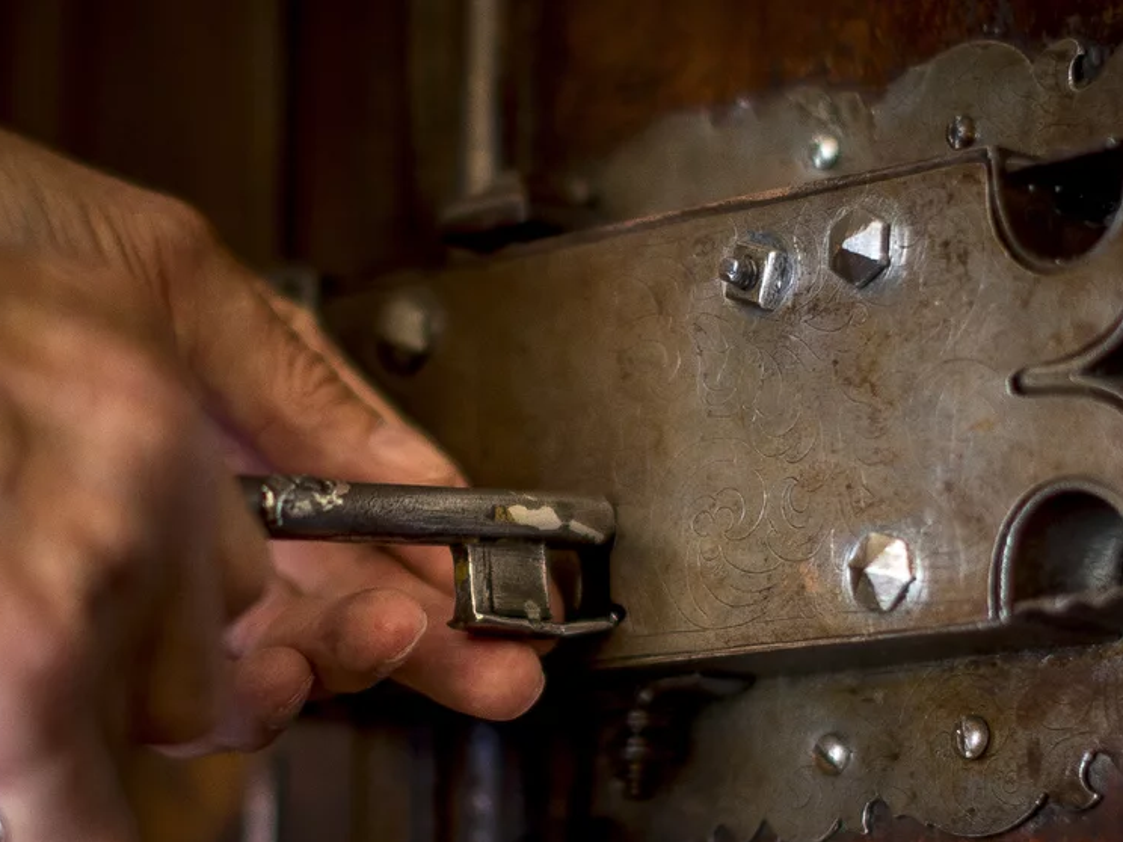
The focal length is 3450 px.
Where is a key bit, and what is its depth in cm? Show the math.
Location: (474, 542)
Endpoints: (239, 482), (621, 613)
Apparent size = √((621 − 239)² + (613 − 482)²) = 404 px
Real size ≈ 8.2 cm
Depth = focal length × real size ÷ apparent size = 3450 × 8.2 ÷ 404 = 70.0 cm
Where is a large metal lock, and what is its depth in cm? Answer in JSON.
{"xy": [1006, 418], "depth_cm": 65.8}
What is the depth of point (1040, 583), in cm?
65.7
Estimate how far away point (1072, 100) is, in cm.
67.3
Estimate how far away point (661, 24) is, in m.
0.766
